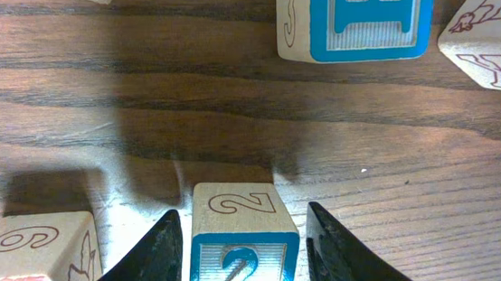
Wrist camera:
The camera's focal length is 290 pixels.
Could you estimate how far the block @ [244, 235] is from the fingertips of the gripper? 17 mm.
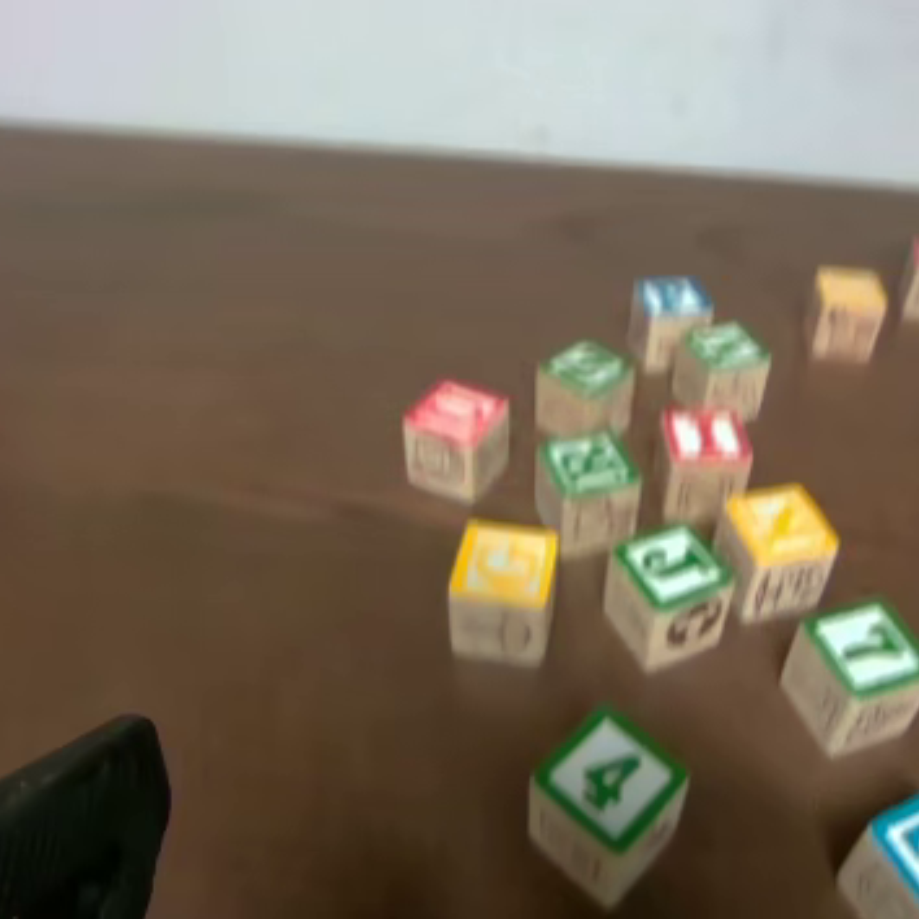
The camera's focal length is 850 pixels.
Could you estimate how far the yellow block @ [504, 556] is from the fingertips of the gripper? 169 mm.
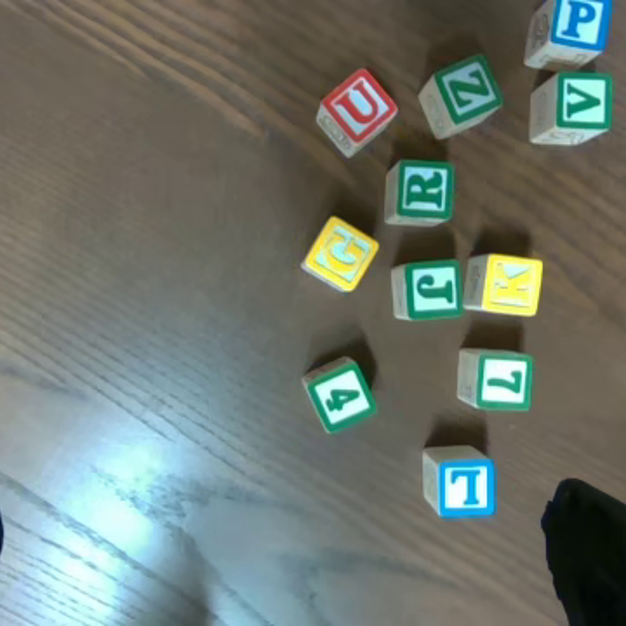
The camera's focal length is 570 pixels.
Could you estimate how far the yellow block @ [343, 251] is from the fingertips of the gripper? 217 mm.
